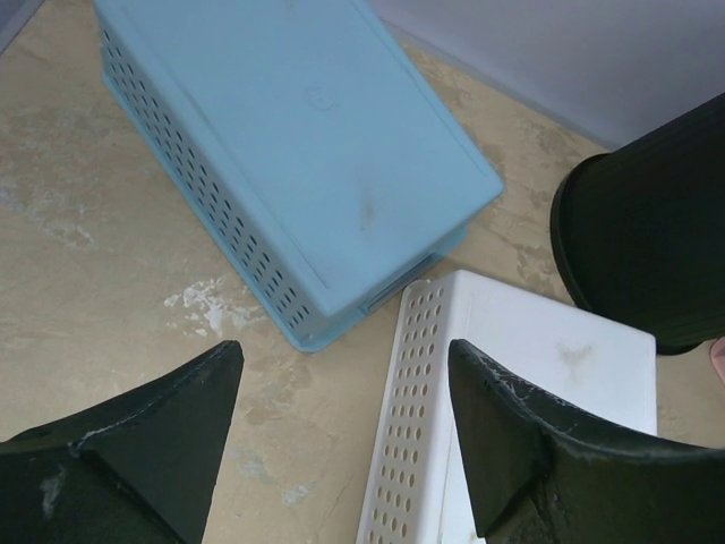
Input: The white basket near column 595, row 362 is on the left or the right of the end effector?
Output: right
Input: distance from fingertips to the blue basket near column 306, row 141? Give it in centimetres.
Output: approximately 19.8 centimetres
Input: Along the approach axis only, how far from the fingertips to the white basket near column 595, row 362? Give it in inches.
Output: approximately 3.7 inches
